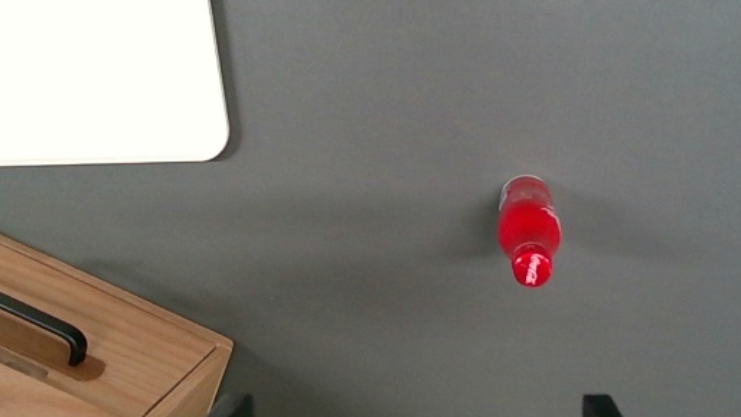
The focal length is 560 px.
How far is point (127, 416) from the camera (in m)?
0.49
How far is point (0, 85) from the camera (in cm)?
58.9
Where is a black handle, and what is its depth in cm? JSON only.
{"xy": [62, 329], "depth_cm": 51.0}
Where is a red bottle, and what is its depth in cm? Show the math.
Location: (528, 227)
Edge pixels: (498, 230), (560, 230)
Span in the image = 560 − 498 = 62 px
Real span ≈ 5.0 cm
Depth = focal length × real span / span in the image = 560 × 5.0 / 62 = 45.2 cm
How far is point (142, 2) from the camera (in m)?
0.55
